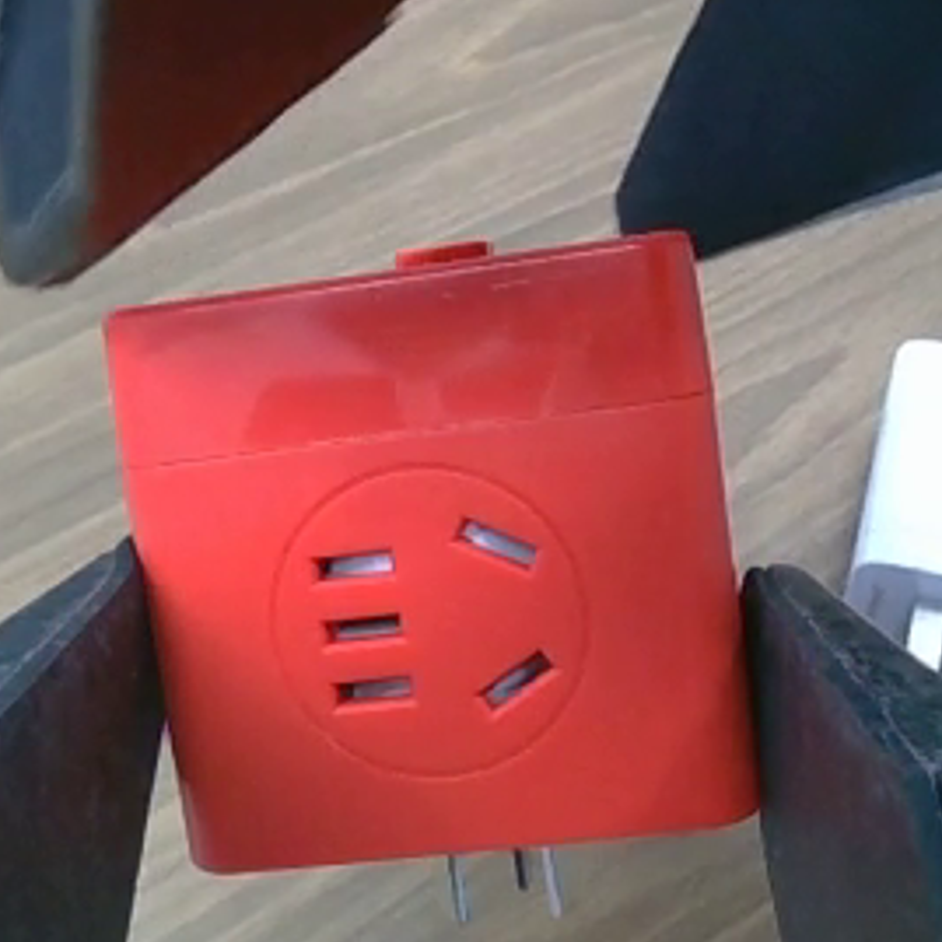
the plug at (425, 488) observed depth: 12.9 centimeters
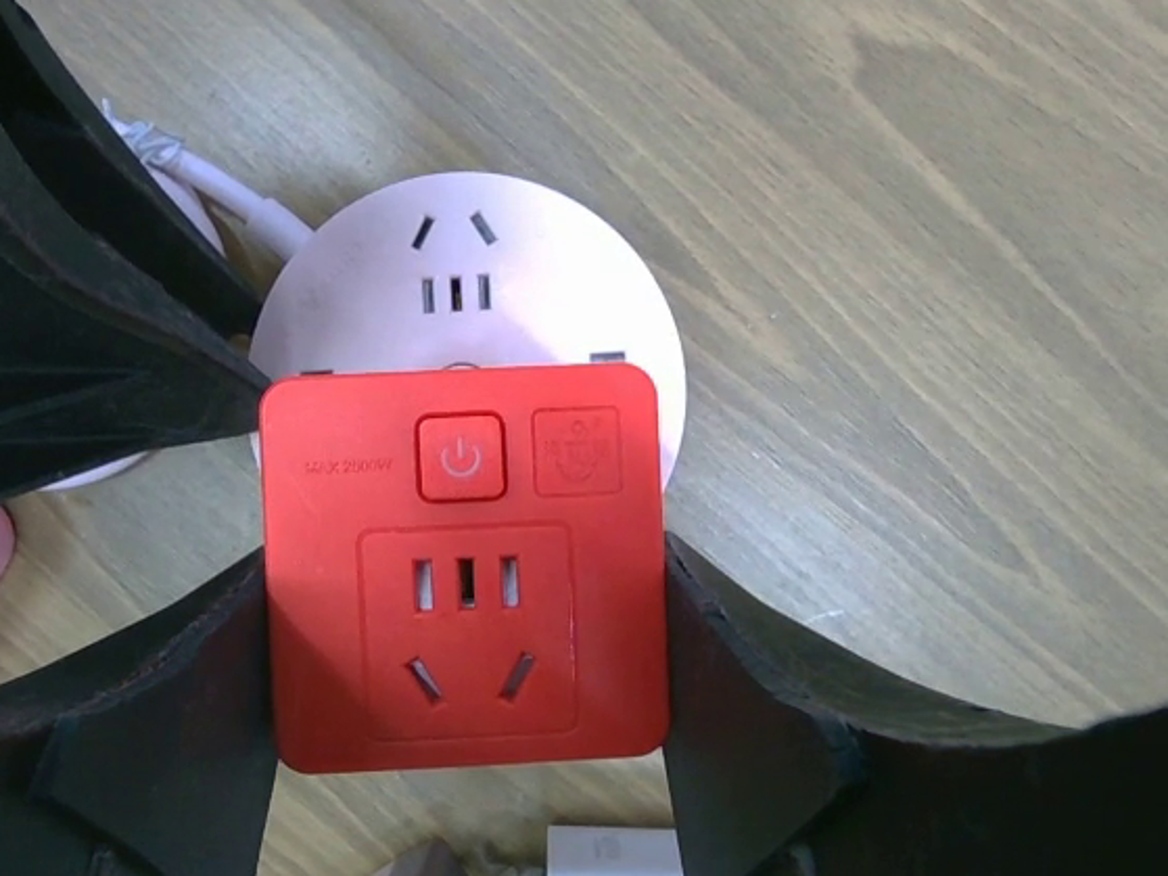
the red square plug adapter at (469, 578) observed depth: 12.1 centimeters
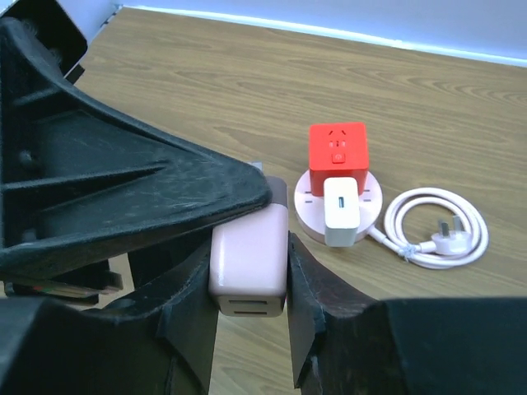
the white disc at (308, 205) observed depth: 37.6 centimeters
